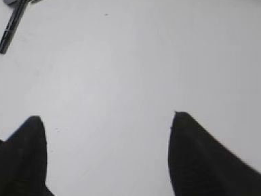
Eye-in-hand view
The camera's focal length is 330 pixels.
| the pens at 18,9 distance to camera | 0.39 metres |
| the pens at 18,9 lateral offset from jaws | left 0.10 metres |
